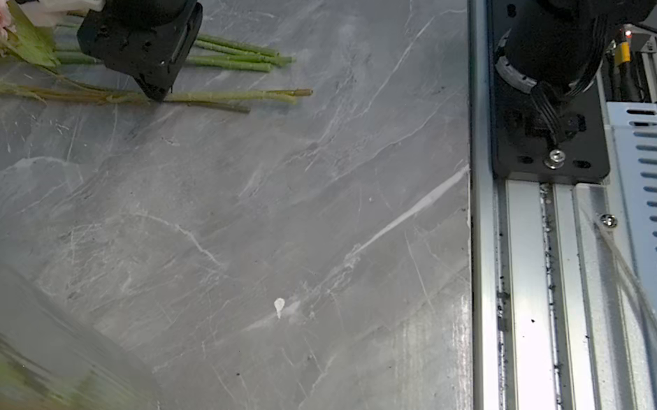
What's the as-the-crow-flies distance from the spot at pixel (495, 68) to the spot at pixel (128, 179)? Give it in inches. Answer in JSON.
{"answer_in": 12.1}
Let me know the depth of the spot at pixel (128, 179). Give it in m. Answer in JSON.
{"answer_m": 0.371}
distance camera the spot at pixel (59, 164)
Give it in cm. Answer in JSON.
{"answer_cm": 37.5}
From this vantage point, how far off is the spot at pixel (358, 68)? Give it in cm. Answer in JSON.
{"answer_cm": 44.2}
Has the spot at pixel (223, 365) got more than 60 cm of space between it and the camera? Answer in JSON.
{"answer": false}
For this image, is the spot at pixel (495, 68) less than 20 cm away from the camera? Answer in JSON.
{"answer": false}
